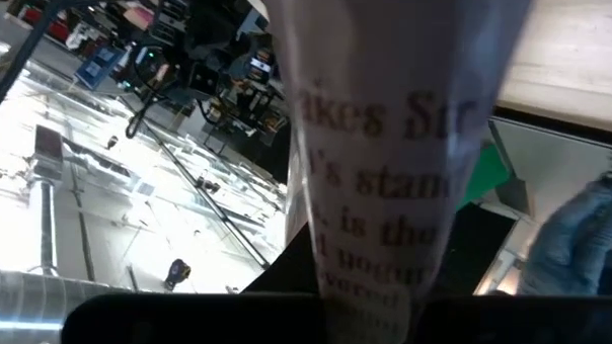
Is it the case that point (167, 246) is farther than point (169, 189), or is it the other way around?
point (169, 189)

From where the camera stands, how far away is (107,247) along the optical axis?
3443 mm

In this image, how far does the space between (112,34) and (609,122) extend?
10.536 ft

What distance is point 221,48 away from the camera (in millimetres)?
458

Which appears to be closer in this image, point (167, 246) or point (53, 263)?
point (53, 263)

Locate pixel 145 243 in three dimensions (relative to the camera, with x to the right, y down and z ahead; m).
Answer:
(-1.891, 0.841, 3.832)

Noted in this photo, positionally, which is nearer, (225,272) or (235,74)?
(235,74)

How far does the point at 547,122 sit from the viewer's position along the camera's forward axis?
1.722 feet

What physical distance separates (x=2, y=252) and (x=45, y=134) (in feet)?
6.674

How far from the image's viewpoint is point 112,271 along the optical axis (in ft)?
10.501

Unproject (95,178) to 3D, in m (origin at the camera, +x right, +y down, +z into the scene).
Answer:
(-2.872, 0.090, 4.428)

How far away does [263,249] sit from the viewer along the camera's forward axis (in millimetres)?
4845

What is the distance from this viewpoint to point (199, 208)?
4.892m

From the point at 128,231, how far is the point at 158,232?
1.213 ft

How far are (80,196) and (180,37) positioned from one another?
423.3 centimetres

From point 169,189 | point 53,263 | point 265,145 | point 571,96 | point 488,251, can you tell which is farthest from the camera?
point 265,145

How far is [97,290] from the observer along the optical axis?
8.235 ft

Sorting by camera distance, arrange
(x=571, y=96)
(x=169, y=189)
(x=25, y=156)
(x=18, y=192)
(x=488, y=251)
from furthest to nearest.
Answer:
(x=169, y=189) > (x=488, y=251) > (x=25, y=156) > (x=18, y=192) > (x=571, y=96)

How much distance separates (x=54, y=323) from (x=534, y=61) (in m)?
2.880

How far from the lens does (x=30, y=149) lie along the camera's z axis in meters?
3.775

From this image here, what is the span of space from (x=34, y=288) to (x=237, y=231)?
9.297 feet

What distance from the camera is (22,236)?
2884mm

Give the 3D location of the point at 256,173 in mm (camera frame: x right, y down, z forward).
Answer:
(-812, 25, 5427)
